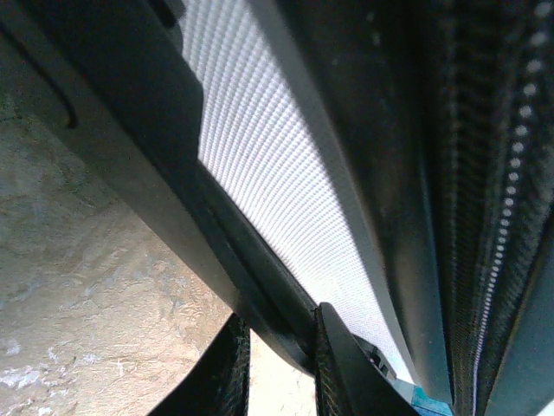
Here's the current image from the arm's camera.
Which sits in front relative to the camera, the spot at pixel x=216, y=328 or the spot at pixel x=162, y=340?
the spot at pixel x=162, y=340

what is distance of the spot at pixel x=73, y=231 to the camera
around 0.101m

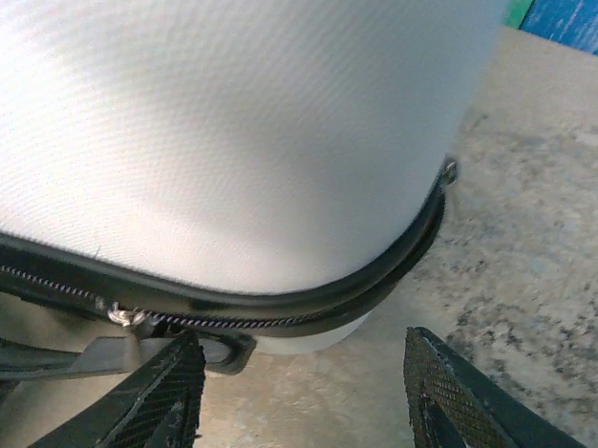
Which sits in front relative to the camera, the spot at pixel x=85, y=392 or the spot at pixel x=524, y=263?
the spot at pixel x=85, y=392

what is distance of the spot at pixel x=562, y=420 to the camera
around 0.177m

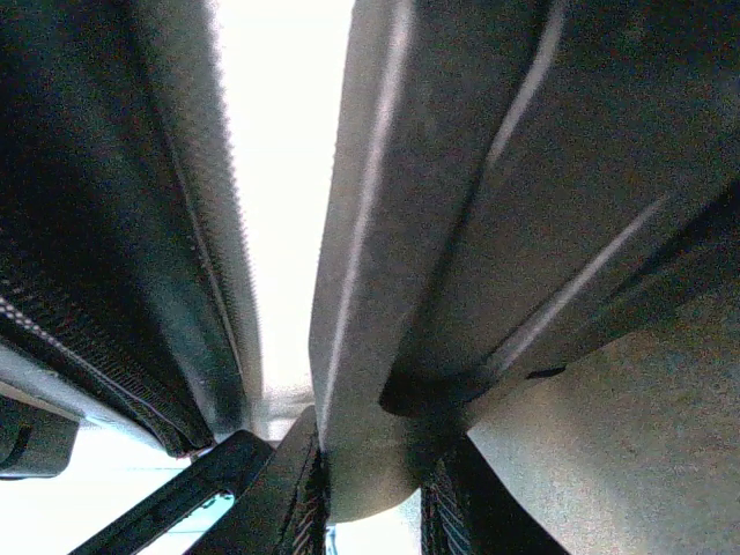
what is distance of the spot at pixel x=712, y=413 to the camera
around 0.084m

